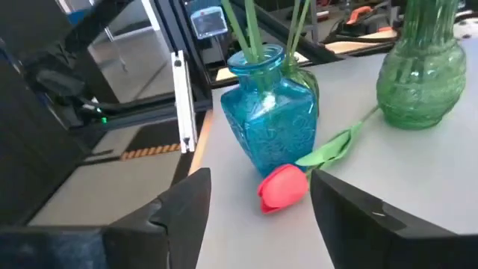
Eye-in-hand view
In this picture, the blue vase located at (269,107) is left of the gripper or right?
For the blue vase located at (269,107), it's right.
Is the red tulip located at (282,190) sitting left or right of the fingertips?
My answer: right.
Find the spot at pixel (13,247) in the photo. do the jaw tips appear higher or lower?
In the photo, the jaw tips appear higher than the spot at pixel (13,247).
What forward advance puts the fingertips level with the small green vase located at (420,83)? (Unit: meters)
Approx. 0.133 meters.
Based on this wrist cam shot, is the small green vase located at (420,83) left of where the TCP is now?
no
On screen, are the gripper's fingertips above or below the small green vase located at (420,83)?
In the picture, the gripper's fingertips are below the small green vase located at (420,83).
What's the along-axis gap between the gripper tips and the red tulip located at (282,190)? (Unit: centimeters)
7.8 centimeters along the approach axis.
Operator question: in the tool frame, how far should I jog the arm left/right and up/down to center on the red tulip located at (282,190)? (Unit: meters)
It's 0.025 meters right and 0.058 meters down.
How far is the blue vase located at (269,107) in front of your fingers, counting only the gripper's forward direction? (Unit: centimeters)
Around 9.0 centimeters to go.
